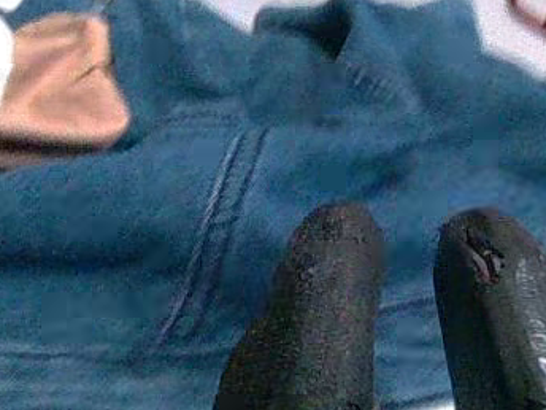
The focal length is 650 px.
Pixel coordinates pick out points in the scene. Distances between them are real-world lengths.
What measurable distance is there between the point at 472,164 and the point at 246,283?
11.5 centimetres

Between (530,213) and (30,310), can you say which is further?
(530,213)

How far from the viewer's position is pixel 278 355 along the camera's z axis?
6.6cm

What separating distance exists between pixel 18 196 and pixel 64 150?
63 millimetres

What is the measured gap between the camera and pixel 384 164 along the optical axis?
226mm

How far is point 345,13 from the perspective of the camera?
319mm

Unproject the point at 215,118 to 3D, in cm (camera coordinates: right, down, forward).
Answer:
(-2.3, -3.6, 27.0)

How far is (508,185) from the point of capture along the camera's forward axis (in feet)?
0.794

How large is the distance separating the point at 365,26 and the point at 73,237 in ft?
0.601

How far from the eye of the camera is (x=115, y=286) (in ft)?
0.600

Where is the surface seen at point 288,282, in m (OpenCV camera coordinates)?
(0.002, 0.009, 0.077)

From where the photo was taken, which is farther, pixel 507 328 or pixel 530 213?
pixel 530 213

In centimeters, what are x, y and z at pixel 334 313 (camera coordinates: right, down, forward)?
(0.7, 1.2, 6.9)

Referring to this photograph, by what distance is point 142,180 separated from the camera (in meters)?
0.182

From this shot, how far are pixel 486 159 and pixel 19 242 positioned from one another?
6.69 inches

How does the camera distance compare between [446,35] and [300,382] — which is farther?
[446,35]

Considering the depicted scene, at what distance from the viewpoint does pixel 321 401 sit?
0.060 meters

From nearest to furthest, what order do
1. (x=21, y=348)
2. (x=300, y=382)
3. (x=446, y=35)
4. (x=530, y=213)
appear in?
(x=300, y=382) < (x=21, y=348) < (x=530, y=213) < (x=446, y=35)

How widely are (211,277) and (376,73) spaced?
142 millimetres

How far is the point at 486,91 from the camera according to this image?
0.275 metres

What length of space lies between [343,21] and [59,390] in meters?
0.225

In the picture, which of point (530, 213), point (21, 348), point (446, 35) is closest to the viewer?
point (21, 348)

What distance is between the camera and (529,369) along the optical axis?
0.195 ft
